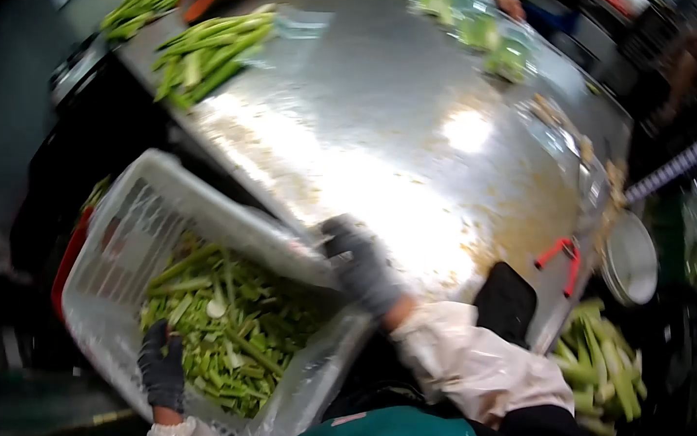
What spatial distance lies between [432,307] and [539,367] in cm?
14.4

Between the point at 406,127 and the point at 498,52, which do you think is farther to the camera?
the point at 498,52

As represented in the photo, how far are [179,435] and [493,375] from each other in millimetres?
390

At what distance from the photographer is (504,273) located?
0.488 metres

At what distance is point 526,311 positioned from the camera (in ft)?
1.501

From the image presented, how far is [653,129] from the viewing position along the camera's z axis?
0.906m

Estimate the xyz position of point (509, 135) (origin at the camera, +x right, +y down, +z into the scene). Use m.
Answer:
(0.381, -0.212, 0.635)

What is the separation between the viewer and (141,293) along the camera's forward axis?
694mm

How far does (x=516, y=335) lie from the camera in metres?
0.432

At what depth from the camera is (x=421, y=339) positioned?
0.954 ft

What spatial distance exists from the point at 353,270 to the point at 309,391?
218mm

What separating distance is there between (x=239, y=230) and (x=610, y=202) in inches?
33.48

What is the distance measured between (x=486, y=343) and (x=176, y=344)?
40.5cm

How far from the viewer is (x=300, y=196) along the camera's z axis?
575 mm

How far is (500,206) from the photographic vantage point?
57.7cm

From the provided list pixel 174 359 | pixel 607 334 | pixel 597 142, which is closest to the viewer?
pixel 174 359

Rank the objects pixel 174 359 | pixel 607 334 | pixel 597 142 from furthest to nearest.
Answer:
pixel 597 142, pixel 607 334, pixel 174 359

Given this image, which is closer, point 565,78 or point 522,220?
point 522,220

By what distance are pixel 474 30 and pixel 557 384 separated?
2.992 feet

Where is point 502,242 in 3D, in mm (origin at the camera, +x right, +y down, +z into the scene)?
(308, 44, 546)

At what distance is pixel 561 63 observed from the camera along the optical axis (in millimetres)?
737

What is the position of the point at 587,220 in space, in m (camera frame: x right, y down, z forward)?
(0.561, -0.011, 0.543)
